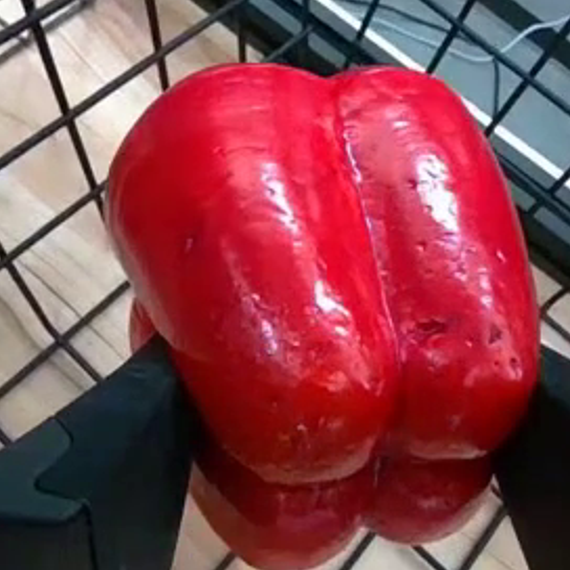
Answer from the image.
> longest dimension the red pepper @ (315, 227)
7.5 centimeters
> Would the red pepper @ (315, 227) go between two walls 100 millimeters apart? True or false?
true
